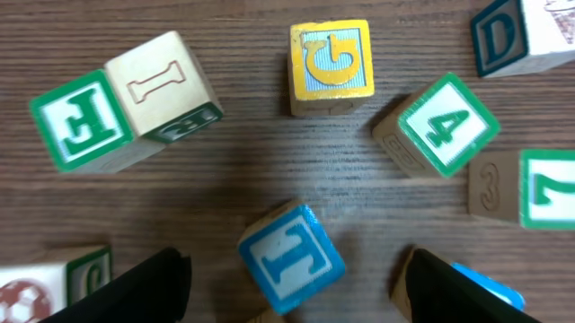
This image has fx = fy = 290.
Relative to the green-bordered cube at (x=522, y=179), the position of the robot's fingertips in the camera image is lower.
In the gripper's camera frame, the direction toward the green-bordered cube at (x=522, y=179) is up.
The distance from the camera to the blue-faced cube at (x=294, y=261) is 10.3 centimetres.
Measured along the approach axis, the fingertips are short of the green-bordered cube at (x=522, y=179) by 2.3 centimetres.
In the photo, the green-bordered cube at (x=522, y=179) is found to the right of the gripper.
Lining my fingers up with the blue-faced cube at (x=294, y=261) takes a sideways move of 0.3 centimetres right.
